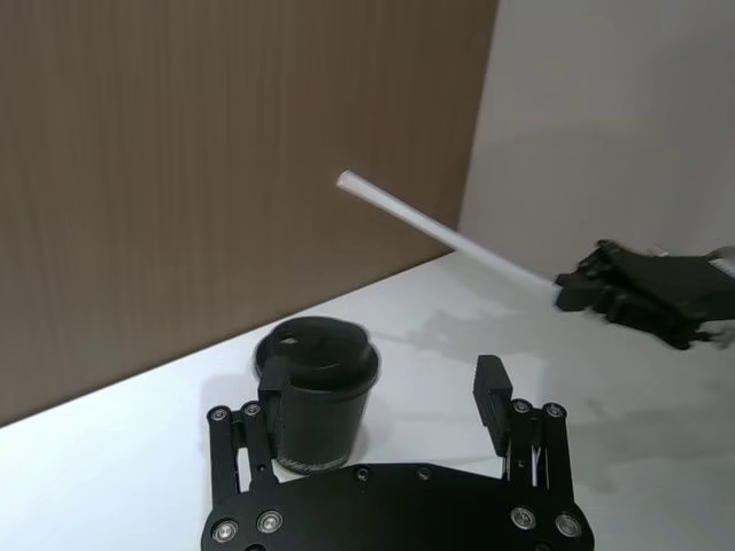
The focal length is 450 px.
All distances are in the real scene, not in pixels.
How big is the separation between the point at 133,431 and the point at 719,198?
657 millimetres

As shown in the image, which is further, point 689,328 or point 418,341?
point 418,341

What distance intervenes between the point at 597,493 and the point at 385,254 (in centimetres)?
39.2

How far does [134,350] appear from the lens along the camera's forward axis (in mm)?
400

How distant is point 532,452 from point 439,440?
22.9 centimetres

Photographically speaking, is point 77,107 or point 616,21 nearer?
point 77,107

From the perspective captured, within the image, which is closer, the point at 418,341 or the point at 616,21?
the point at 418,341

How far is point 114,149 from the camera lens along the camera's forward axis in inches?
12.99

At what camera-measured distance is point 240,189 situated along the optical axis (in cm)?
42.3

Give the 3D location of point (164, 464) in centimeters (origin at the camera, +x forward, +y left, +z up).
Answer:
(32.0, 14.4, -13.3)

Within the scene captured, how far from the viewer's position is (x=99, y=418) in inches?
14.08

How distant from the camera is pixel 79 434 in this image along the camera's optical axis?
339mm

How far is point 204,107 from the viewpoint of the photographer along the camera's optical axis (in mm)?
369

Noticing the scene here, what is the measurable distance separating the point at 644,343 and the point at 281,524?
552mm

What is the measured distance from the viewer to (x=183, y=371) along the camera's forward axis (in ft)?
1.38

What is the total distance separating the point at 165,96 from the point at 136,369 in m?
0.24

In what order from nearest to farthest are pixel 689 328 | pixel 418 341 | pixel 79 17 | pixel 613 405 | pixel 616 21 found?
pixel 689 328, pixel 79 17, pixel 613 405, pixel 418 341, pixel 616 21

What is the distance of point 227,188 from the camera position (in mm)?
412

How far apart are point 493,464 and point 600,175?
442 mm

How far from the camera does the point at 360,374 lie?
0.30 meters

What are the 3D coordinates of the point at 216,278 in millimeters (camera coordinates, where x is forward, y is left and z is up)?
(438, 145, -1)

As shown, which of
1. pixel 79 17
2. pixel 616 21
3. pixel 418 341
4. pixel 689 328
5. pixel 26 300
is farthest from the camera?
pixel 616 21

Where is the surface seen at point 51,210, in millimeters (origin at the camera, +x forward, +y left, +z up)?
(314, 221, 47)
